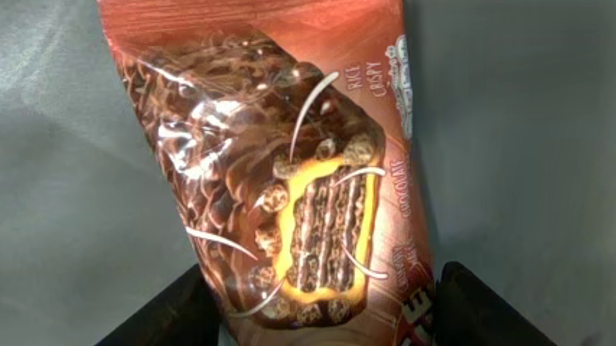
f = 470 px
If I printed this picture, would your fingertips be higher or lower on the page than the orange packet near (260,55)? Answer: Lower.
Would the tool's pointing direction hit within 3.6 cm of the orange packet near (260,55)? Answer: No.
